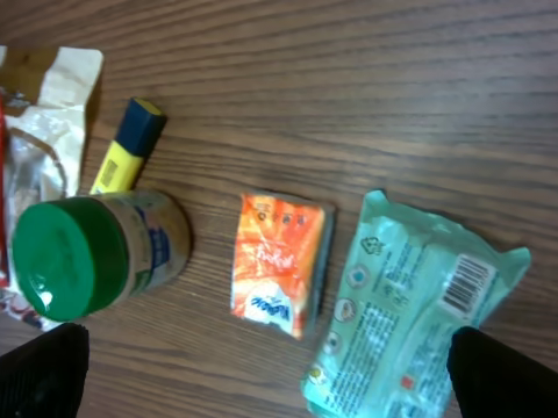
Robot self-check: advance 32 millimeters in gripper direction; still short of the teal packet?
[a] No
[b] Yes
[b]
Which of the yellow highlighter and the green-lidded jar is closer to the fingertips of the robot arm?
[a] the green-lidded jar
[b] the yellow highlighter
[a]
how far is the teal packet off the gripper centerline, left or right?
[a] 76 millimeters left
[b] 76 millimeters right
[b]
